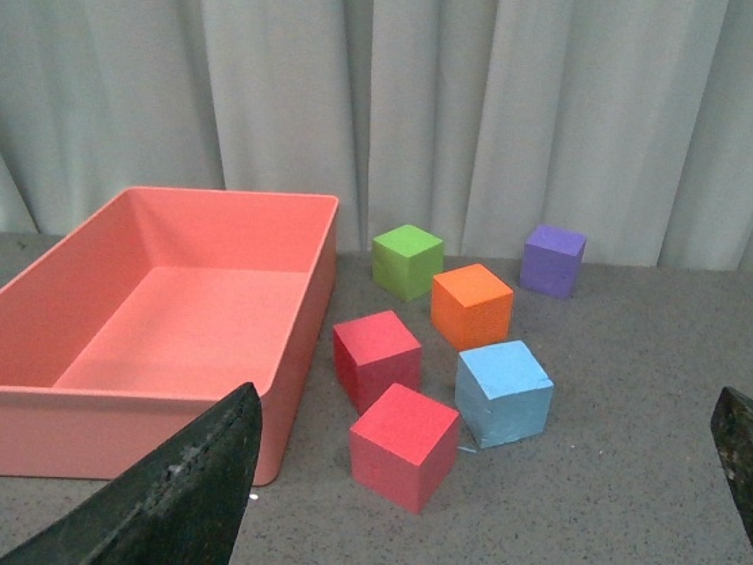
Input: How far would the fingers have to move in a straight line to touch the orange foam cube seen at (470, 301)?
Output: 430 millimeters from the fingertips.
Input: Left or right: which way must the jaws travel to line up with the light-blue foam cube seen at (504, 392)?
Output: Right, as far as I can tell.
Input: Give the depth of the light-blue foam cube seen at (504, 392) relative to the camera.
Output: It's about 425 millimeters away.
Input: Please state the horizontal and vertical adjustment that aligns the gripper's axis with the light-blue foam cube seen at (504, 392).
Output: It's 47 millimeters to the right and 204 millimeters down.
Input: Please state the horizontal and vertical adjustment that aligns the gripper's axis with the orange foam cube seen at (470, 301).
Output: To center the orange foam cube seen at (470, 301) on the tool axis, the gripper moves 28 millimeters to the right and 194 millimeters down.
